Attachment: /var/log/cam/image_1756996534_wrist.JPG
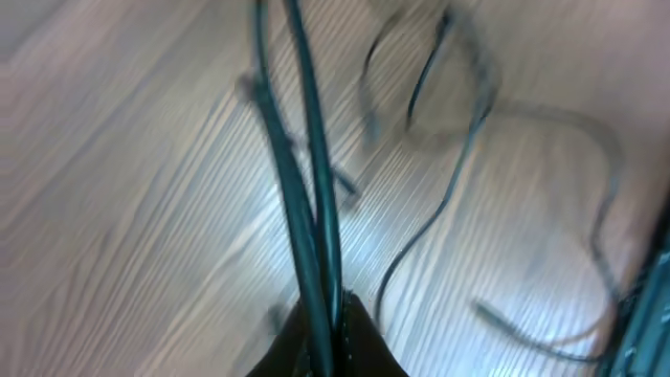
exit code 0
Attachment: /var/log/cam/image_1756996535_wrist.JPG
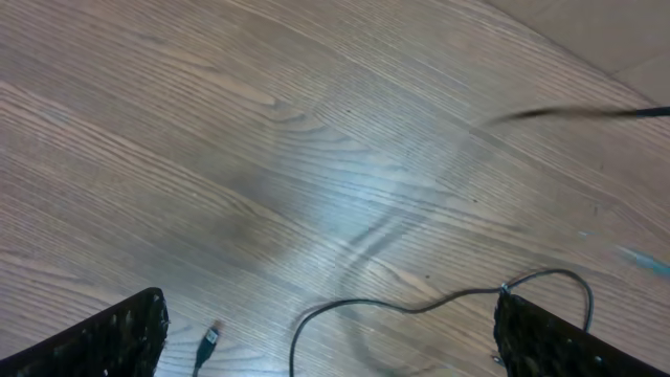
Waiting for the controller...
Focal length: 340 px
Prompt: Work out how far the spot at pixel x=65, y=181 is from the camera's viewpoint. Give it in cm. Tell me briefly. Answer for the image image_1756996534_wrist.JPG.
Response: It's about 37.3 cm away.

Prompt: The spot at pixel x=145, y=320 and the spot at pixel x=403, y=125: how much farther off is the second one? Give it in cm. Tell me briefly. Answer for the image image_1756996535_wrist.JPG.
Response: That's about 35.4 cm.

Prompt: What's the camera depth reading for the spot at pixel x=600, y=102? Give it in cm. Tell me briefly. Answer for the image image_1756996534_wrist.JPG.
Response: The depth is 40.7 cm.

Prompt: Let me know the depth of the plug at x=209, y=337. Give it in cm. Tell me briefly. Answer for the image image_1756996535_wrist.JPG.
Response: 39.9 cm, roughly.

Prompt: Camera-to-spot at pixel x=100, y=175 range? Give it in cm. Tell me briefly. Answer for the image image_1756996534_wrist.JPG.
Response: Roughly 37.5 cm.

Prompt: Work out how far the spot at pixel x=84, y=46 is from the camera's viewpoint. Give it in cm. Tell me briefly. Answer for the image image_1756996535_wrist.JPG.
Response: Close to 38.6 cm.

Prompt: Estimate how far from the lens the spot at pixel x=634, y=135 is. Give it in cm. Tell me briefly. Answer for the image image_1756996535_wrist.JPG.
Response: About 48.7 cm.

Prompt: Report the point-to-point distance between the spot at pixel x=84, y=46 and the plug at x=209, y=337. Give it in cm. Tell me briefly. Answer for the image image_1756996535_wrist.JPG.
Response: Roughly 36.7 cm in a straight line.

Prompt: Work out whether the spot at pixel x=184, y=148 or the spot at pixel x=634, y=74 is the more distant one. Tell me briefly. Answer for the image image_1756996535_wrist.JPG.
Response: I think the spot at pixel x=634, y=74.

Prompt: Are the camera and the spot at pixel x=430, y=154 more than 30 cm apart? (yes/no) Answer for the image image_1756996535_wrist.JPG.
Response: Yes.

